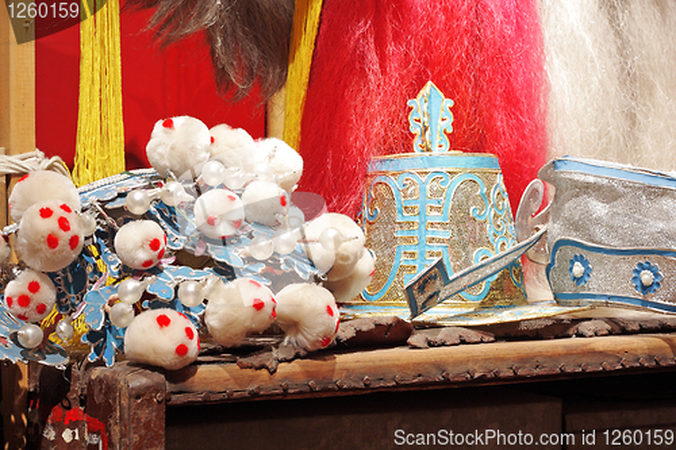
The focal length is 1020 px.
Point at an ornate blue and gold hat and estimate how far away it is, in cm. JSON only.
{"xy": [442, 231], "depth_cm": 116.3}
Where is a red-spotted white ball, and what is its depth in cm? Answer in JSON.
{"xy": [161, 339], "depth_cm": 89.3}
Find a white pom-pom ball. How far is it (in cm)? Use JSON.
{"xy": [238, 310], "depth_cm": 92.3}
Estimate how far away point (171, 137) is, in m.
0.979
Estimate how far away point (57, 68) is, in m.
1.354
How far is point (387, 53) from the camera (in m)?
1.250
